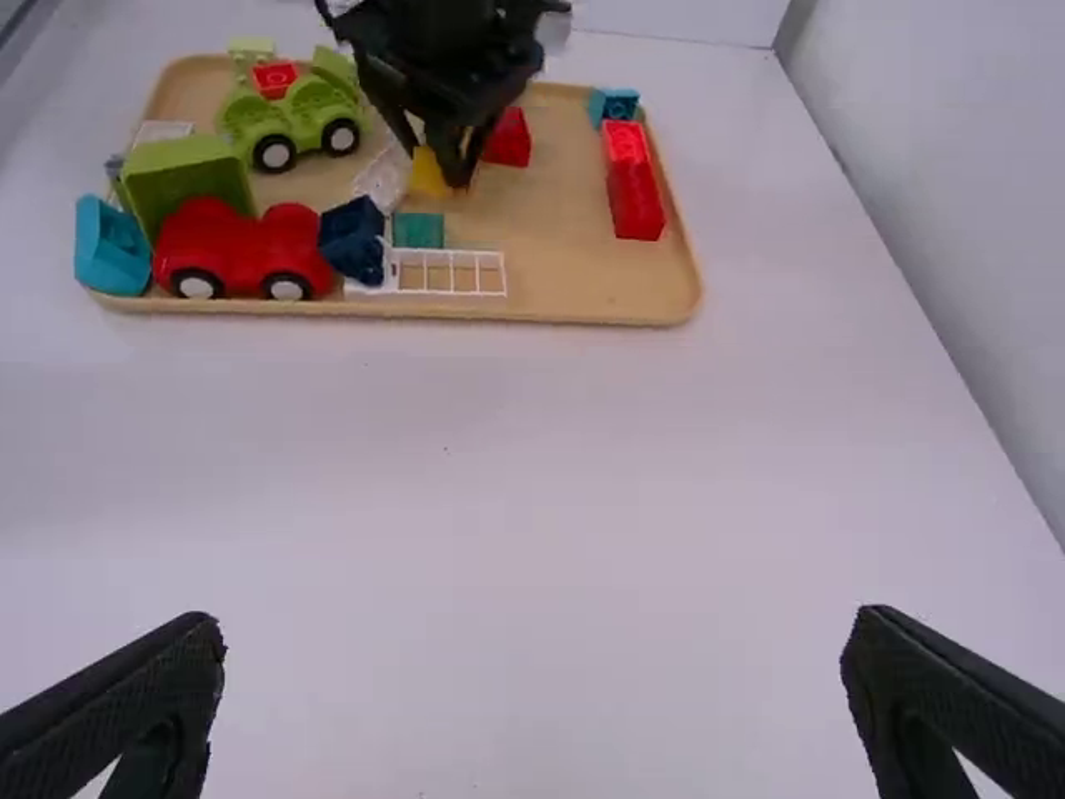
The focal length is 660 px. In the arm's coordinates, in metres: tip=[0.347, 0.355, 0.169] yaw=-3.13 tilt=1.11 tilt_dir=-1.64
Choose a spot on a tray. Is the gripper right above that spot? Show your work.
Tray: pixel (583, 308)
Spot straight below the gripper: below the picture
Gap right in the picture ~ 0.061 m
Gap up in the picture ~ 0.275 m
Picture right, in the arm's axes = (cos(yaw), sin(yaw)) = (cos(-3.13), sin(-3.13)) = (-1.000, -0.012)
Picture up, in the arm's axes = (-sin(yaw), cos(yaw)) = (0.012, -1.000)
Move = gap right * picture right + gap up * picture up = 0.061 * (-1.000, -0.012) + 0.275 * (0.012, -1.000) = (-0.058, -0.276) m
Goal = tip + move = (0.347, 0.355) + (-0.058, -0.276) = (0.289, 0.079) m
Distance to move = sqrt((-0.058)**2 + (-0.276)**2) = 0.282 m
Lined up (within 0.02 m)? 0.282 >= 0.02, so no
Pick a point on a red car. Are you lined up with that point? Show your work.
Red car: pixel (242, 252)
Spot straight below the gripper: below the picture
Gap right in the picture ~ -0.140 m
Gap up in the picture ~ 0.259 m
Picture right, in the arm's axes = (cos(yaw), sin(yaw)) = (cos(-3.13), sin(-3.13)) = (-1.000, -0.012)
Picture up, in the arm's axes = (-sin(yaw), cos(yaw)) = (0.012, -1.000)
Move = gap right * picture right + gap up * picture up = -0.140 * (-1.000, -0.012) + 0.259 * (0.012, -1.000) = (0.143, -0.257) m
Goal = tip + move = (0.347, 0.355) + (0.143, -0.257) = (0.490, 0.098) m
Distance to move = sqrt(0.143**2 + (-0.257)**2) = 0.294 m
Lined up (within 0.02 m)? 0.294 >= 0.02, so no
